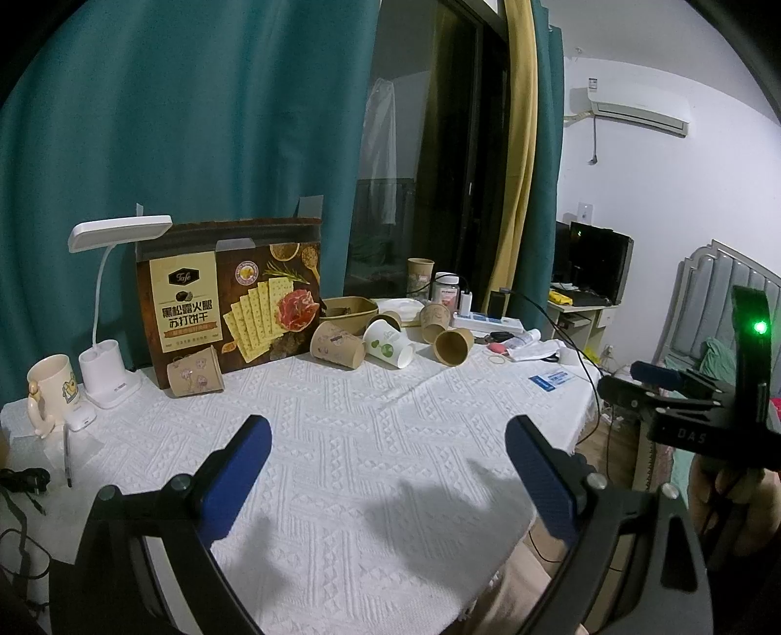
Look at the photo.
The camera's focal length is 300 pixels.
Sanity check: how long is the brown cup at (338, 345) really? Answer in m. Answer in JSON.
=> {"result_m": 0.097}
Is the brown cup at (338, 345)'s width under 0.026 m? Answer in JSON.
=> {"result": false}
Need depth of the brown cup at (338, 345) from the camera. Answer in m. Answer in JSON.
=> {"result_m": 0.527}
